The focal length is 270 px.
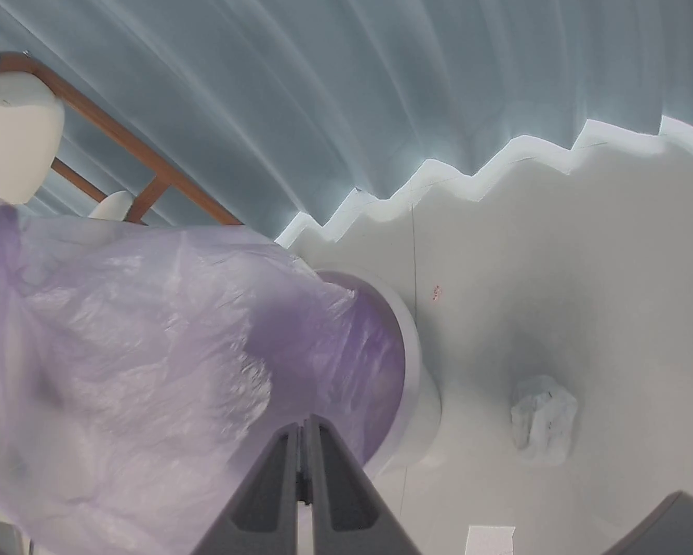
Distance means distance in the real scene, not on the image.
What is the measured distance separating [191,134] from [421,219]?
1.813 feet

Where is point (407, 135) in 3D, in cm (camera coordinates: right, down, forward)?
(13.9, -30.7, 55.2)

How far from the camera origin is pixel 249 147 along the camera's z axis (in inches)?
20.62

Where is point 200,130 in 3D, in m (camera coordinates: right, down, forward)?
(-0.325, -0.346, 0.518)

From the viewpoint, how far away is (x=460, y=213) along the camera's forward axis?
521 millimetres

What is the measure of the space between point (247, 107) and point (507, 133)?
55.1 cm

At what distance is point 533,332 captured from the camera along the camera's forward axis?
1.120 ft

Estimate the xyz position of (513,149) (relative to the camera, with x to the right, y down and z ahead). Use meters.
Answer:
(0.383, -0.285, 0.535)

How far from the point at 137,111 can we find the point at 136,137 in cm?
22.4

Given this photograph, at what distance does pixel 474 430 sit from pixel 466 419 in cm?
1.9

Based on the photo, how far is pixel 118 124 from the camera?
29.4 cm

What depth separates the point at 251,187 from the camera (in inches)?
25.28

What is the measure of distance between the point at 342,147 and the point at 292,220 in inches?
9.83

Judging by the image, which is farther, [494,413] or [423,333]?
[423,333]

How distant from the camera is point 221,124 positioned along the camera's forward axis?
50.0 centimetres

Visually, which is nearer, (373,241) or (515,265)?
(515,265)

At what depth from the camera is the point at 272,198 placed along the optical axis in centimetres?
66.3

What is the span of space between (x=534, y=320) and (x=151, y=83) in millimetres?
839

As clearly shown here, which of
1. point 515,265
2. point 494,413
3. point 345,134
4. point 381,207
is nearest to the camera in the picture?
point 494,413

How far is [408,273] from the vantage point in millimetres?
520

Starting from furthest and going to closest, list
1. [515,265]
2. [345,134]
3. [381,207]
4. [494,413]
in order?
[381,207] → [345,134] → [515,265] → [494,413]

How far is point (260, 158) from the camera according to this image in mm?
547
